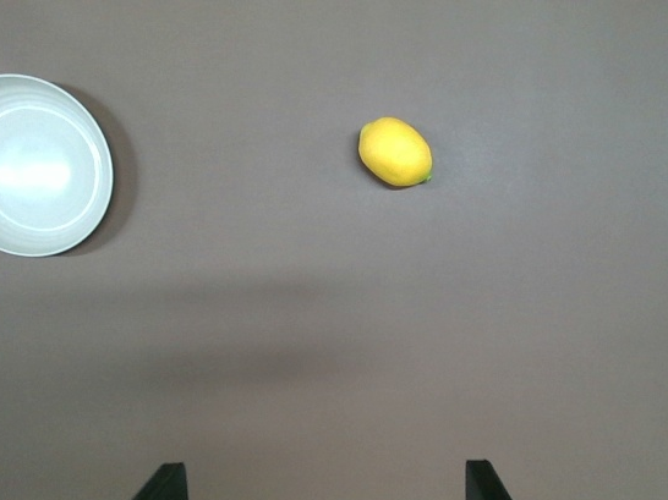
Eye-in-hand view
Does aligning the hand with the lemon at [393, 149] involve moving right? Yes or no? Yes.
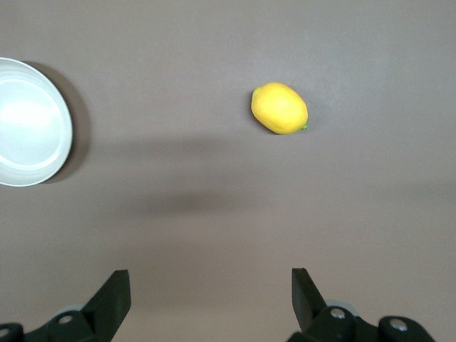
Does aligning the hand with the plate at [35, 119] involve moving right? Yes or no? No.
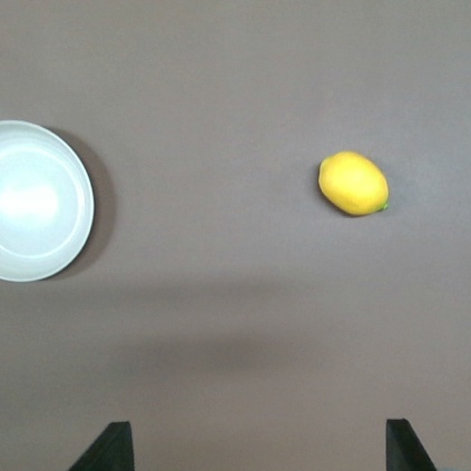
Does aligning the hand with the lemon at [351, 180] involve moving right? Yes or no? Yes.
